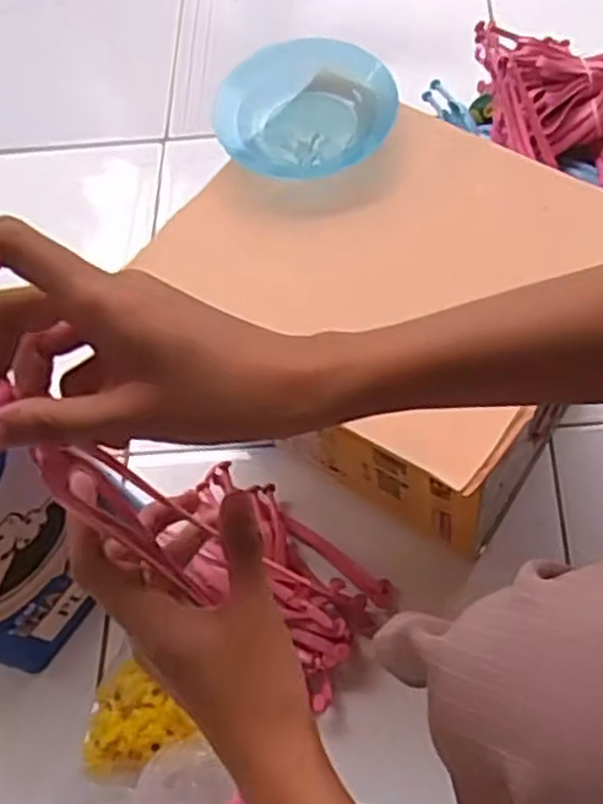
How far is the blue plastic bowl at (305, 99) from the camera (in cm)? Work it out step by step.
Edges: (214, 108), (398, 108)
Actual size ≈ 13.2 cm
Size in pixels = 398 - 214 = 184 px
Focal length ≈ 780 px
Distance = focal length * actual size / size in pixels = 780 * 13.2 / 184 = 56.0 cm
